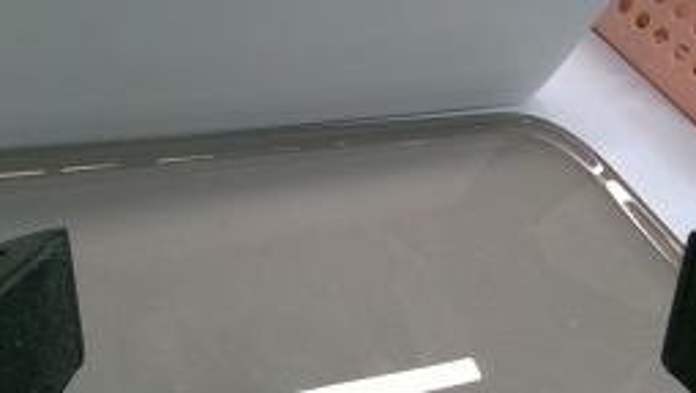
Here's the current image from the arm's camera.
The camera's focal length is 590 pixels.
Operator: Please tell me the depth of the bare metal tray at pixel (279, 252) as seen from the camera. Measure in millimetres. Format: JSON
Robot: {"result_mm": 171}
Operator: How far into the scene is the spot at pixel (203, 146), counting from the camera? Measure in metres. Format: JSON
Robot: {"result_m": 0.186}
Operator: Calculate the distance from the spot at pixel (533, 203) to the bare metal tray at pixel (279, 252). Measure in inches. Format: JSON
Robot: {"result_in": 4.2}
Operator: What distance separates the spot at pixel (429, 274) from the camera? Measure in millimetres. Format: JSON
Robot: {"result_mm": 185}
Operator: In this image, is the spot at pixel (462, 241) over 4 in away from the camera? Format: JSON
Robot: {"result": true}
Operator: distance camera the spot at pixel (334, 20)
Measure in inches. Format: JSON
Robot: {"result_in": 7.0}
